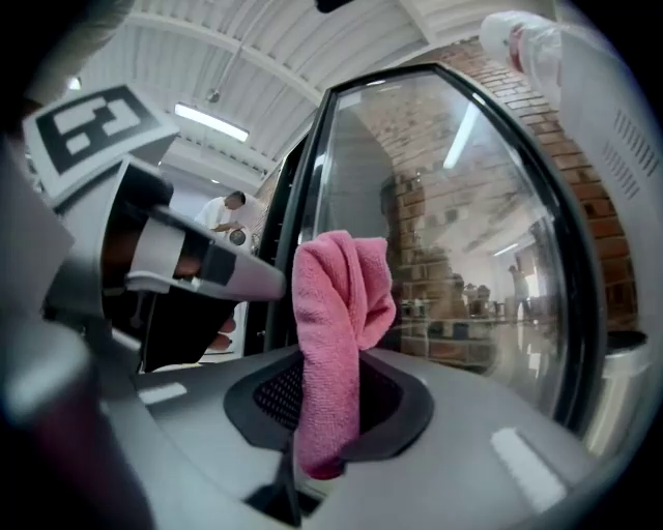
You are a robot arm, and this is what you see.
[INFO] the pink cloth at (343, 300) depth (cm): 8.9
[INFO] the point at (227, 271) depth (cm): 7.9
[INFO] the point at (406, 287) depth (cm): 50.0
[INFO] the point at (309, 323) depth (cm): 7.9
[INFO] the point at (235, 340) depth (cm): 85.7
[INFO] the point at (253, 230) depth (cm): 223.5
